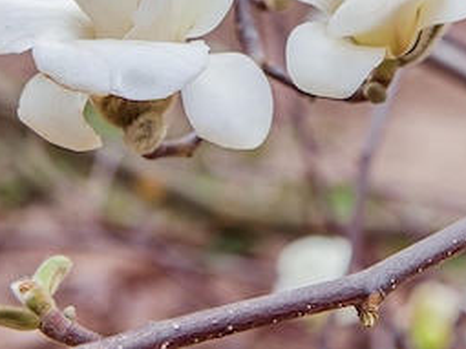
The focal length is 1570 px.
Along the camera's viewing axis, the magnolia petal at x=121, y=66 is 501 mm out.
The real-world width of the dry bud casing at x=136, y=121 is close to 17 mm.
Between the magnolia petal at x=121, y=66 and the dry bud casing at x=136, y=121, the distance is 55 mm.
